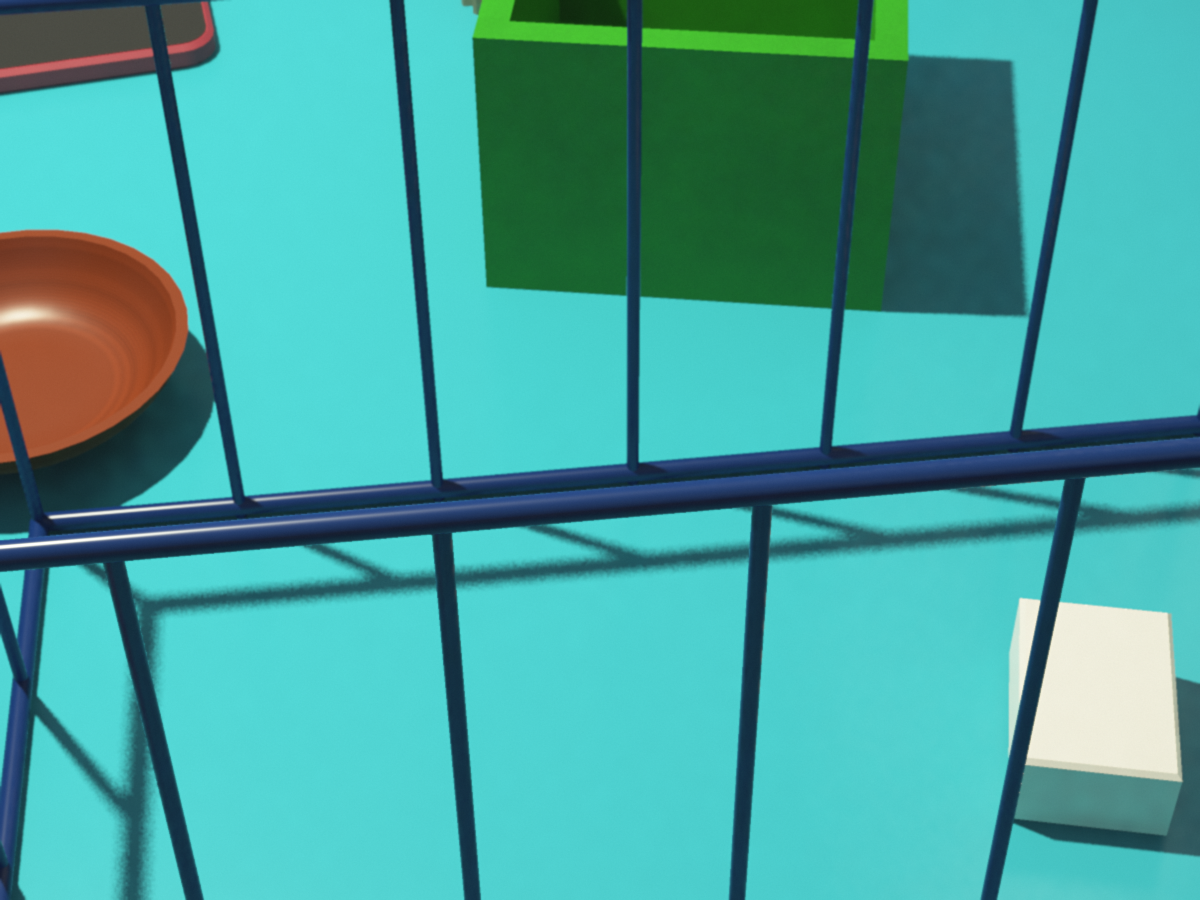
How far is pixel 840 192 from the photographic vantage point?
1.755 feet

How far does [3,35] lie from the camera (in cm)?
64.5

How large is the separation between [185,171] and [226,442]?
76 mm

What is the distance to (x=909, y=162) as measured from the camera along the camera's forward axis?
608 millimetres

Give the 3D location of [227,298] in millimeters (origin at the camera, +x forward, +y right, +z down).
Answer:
(566, -99, -40)

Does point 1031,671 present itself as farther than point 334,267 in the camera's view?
No

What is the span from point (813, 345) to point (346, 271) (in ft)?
0.419

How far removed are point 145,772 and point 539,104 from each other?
0.190 metres

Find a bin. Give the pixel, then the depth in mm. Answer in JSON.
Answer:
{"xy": [703, 147], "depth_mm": 530}

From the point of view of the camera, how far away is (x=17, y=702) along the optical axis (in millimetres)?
459

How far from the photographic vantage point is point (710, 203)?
0.542 m

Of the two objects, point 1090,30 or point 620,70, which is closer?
point 1090,30

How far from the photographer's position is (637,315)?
47.7 centimetres

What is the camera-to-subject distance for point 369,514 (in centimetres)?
30.4

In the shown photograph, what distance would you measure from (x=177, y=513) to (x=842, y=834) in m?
0.175

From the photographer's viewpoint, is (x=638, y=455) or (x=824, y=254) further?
(x=824, y=254)

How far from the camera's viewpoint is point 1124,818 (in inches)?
17.12

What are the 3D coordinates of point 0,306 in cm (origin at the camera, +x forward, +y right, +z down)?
(55.3, -15.6, -3.7)
